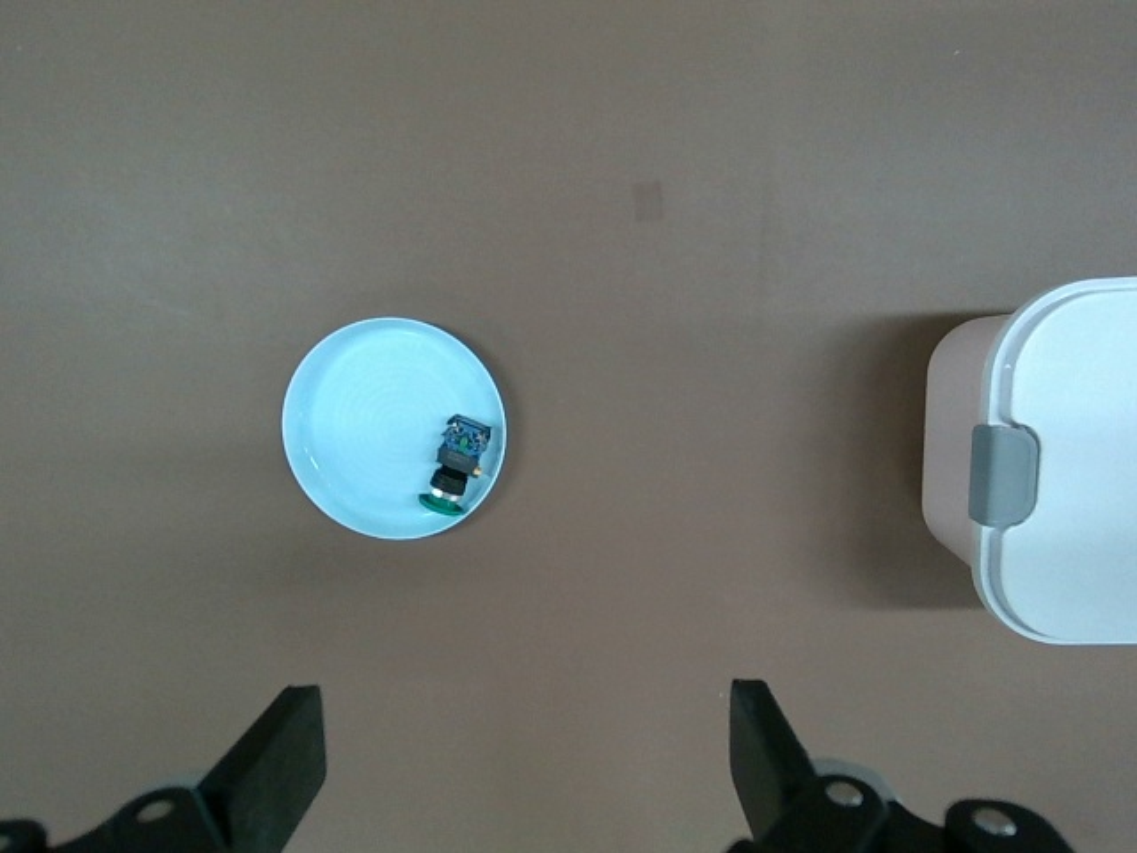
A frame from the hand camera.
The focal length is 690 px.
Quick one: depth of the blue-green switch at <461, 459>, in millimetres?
It's about 555 millimetres away.
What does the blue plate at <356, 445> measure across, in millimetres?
186 millimetres wide.
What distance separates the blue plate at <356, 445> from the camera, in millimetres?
Close to 583 millimetres.
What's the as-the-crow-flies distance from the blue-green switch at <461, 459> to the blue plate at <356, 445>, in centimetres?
Around 9.8 centimetres, point to point.
